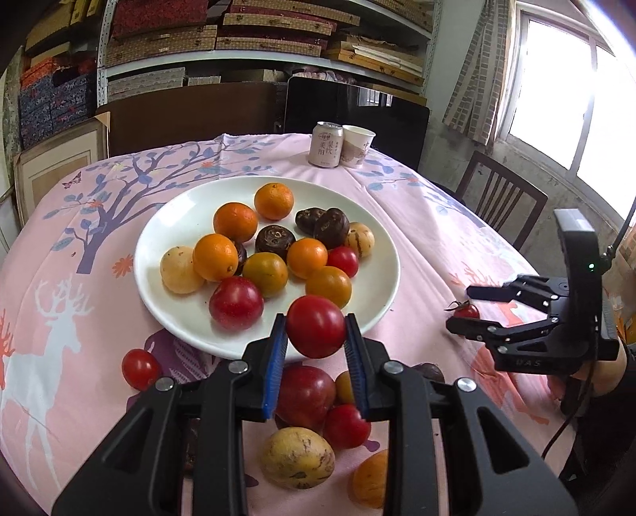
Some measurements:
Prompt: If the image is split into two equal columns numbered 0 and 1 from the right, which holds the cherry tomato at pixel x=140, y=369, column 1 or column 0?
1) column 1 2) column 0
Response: 1

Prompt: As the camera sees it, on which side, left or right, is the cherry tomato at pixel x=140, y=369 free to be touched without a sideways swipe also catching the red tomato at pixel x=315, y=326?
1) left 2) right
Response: 1

